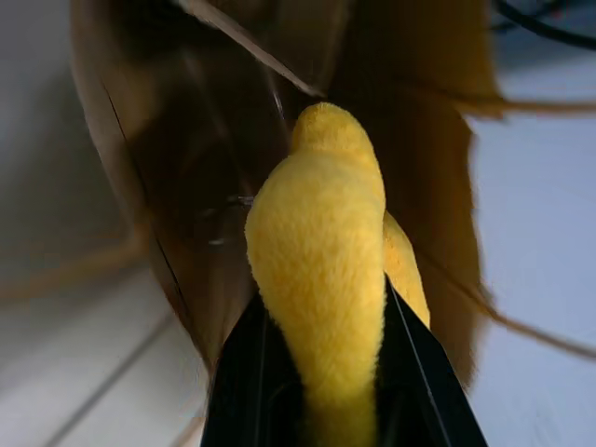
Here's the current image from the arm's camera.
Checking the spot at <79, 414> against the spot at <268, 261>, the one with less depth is the spot at <268, 261>.
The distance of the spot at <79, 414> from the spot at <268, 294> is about 140 millimetres.
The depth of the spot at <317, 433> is 60 millimetres.
